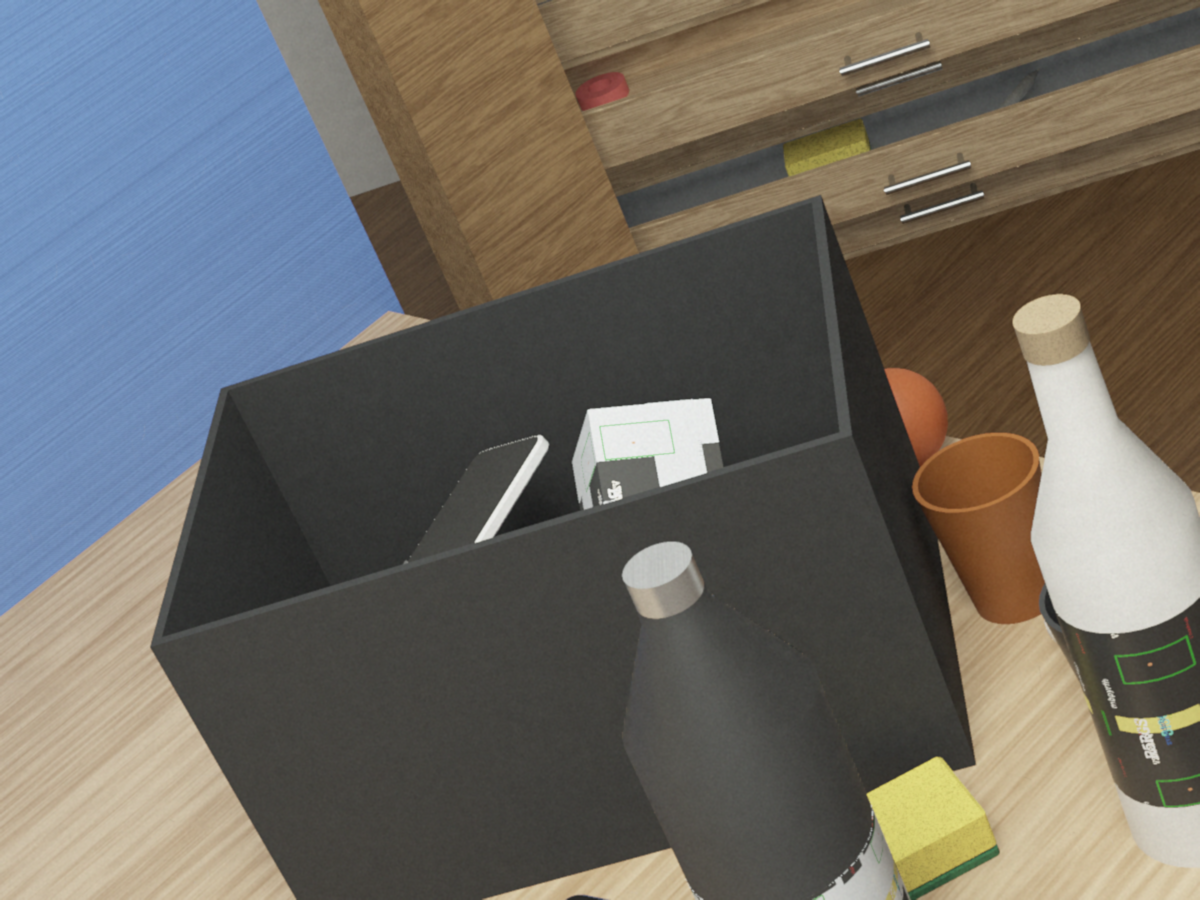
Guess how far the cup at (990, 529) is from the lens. 4.6 feet
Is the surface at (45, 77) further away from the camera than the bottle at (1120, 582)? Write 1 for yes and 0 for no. 1
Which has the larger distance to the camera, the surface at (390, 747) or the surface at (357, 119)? the surface at (357, 119)
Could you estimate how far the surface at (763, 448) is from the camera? 5.1 feet
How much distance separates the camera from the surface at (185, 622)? 4.5 feet
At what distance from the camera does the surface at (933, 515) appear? 4.6 feet
